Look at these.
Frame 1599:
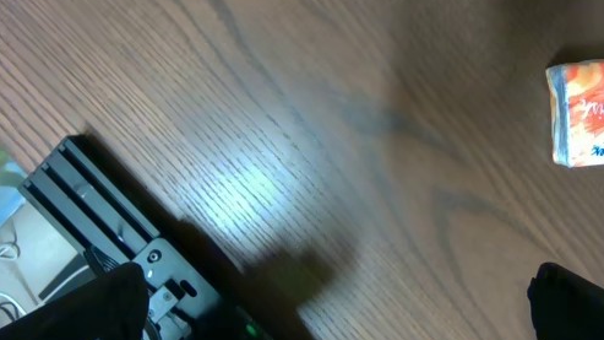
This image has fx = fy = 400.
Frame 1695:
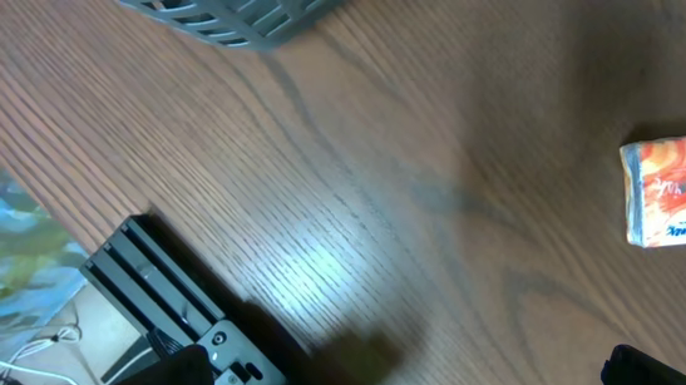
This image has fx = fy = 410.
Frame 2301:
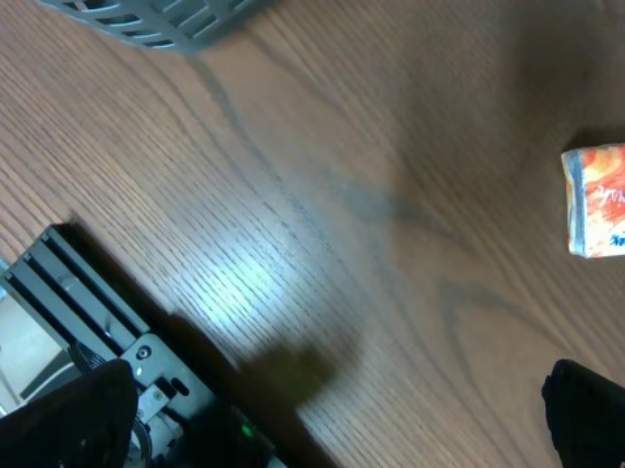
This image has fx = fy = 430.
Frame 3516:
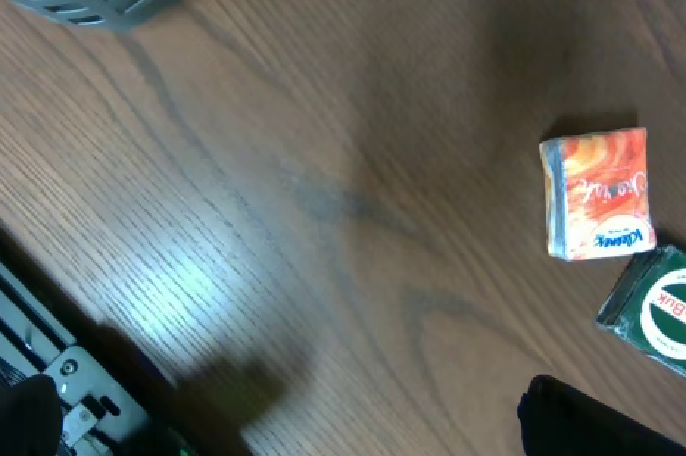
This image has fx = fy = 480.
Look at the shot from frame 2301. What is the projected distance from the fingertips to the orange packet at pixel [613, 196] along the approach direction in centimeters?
18.4 cm
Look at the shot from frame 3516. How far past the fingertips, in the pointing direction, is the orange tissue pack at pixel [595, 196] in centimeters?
18.5 cm
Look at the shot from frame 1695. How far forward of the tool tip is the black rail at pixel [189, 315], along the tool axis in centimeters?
17.5 cm
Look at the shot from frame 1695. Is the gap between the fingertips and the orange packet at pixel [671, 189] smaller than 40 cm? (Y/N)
Y
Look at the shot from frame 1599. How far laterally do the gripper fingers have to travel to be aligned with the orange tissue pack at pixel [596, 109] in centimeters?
right 17.9 cm
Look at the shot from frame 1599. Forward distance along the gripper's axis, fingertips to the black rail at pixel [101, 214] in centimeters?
18.3 cm
